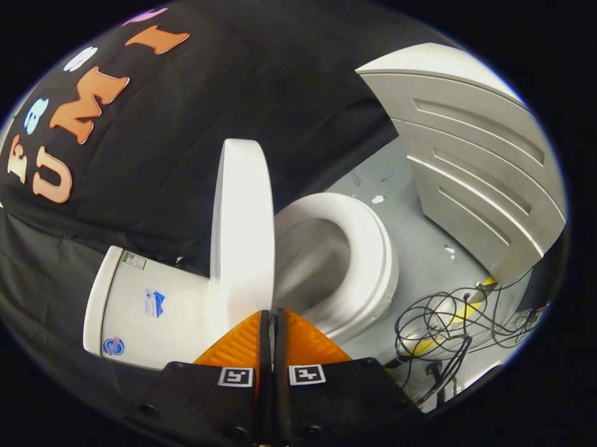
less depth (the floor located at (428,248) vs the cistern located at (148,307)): The cistern.
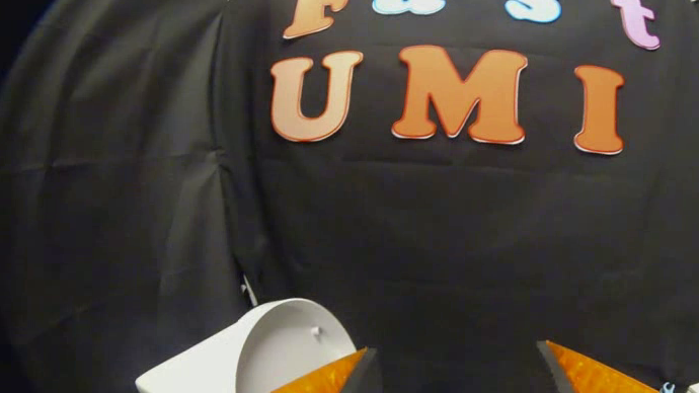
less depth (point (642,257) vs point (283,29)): Point (642,257).
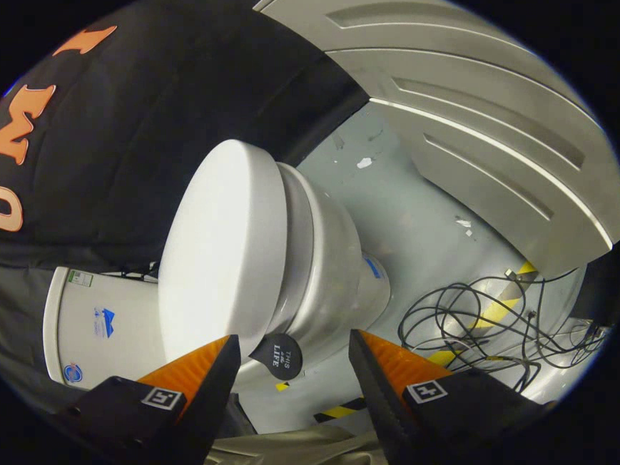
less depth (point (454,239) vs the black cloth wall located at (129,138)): Point (454,239).
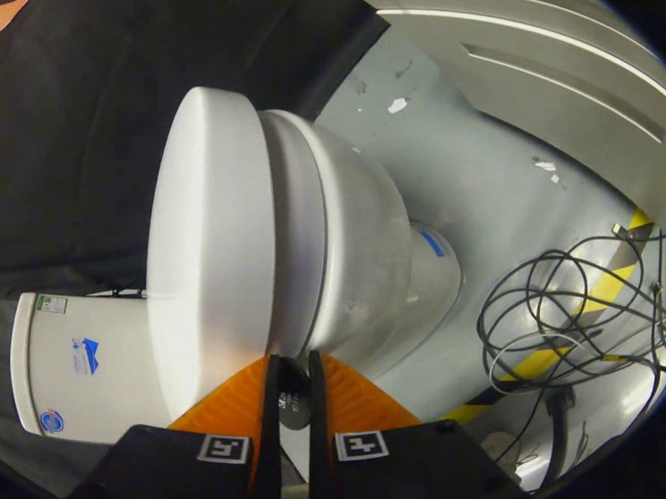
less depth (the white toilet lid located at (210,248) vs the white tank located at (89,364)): The white toilet lid.
